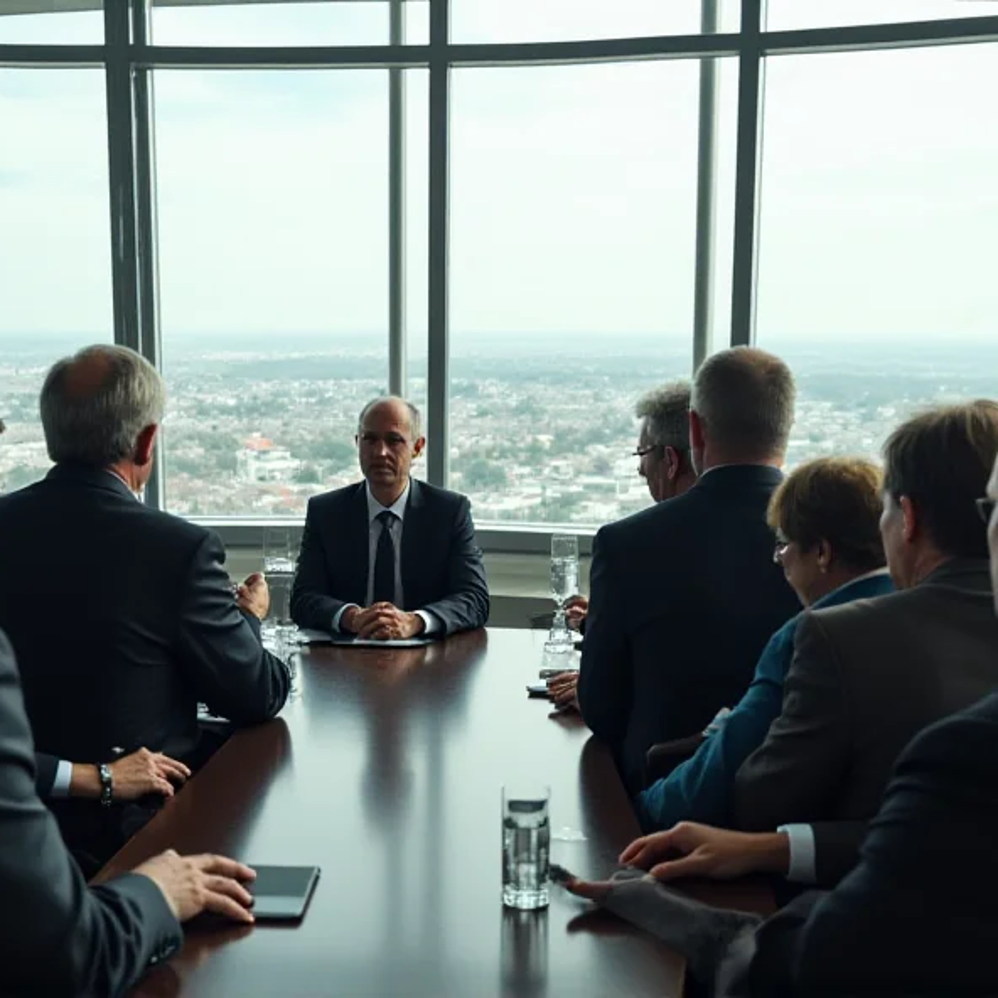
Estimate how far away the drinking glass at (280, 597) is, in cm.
341.8
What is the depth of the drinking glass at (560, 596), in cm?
381.1
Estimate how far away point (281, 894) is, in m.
1.906
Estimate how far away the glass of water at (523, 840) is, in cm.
189.0
